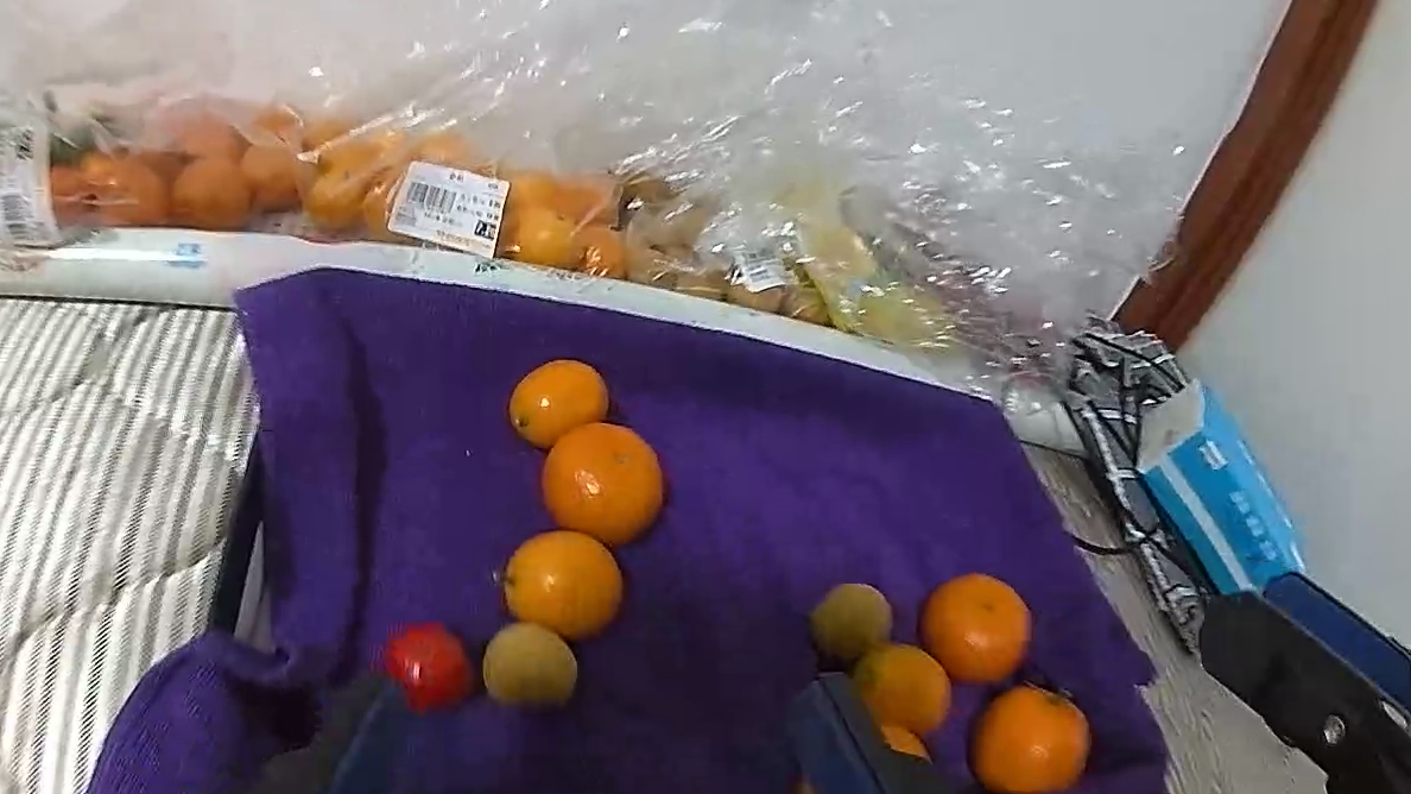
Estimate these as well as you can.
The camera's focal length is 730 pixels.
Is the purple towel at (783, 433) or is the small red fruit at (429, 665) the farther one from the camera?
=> the purple towel
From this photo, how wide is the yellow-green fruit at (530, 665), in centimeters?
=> 2.7 centimeters
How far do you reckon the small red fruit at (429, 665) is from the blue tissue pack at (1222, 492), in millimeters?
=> 447 millimeters
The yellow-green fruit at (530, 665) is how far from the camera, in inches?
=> 7.7 inches
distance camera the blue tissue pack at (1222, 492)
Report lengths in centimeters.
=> 32.5 centimeters
